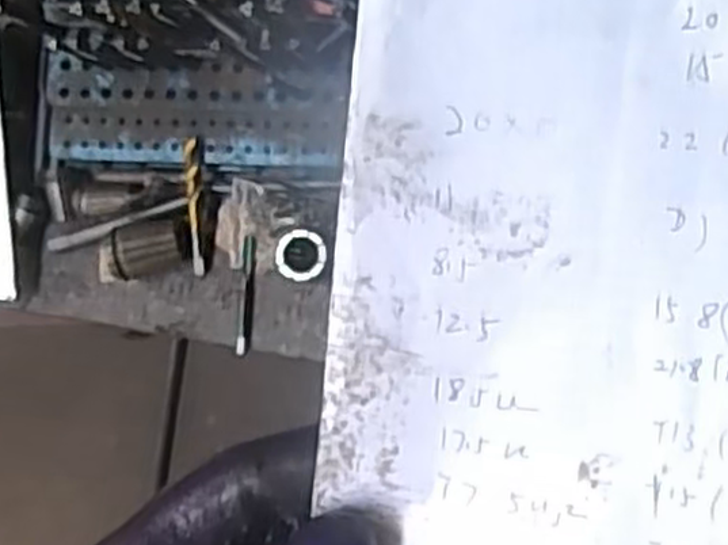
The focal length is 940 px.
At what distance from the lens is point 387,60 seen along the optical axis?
22.2cm

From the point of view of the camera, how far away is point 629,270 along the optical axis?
23.6cm

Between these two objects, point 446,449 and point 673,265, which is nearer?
point 673,265

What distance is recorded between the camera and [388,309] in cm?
24.5

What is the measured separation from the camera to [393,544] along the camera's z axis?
10.50 inches

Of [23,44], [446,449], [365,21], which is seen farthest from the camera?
[23,44]

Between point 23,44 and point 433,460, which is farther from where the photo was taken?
point 23,44

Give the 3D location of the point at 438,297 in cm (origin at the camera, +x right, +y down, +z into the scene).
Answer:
(2.0, 0.6, 24.5)

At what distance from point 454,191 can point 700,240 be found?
0.208 feet

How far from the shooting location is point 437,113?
227 millimetres

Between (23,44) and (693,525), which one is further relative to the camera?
(23,44)

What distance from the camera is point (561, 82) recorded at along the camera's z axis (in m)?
0.222

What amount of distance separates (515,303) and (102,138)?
37.4 cm

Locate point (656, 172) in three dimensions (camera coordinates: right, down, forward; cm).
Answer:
(7.4, -2.5, 22.7)

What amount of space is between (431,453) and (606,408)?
49 mm

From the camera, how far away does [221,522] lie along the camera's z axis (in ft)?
0.864

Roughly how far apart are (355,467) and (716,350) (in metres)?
0.100

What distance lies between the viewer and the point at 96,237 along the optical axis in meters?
0.552

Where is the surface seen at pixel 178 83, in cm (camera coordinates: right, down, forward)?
(-10.3, -10.7, 53.3)

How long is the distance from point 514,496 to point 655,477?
3.8 centimetres

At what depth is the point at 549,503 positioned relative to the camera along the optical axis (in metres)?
0.252

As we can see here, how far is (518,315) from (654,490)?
5.7cm

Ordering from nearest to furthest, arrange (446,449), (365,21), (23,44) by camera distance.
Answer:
(365,21), (446,449), (23,44)
